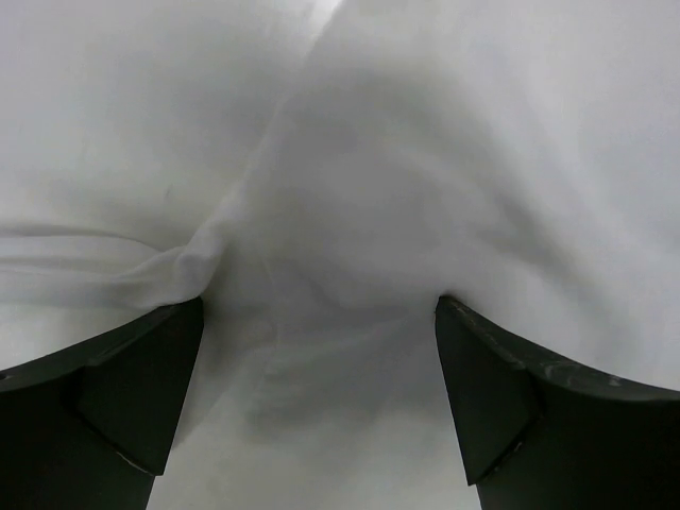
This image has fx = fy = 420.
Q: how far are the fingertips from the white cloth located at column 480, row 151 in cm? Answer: Approx. 7.4 cm.
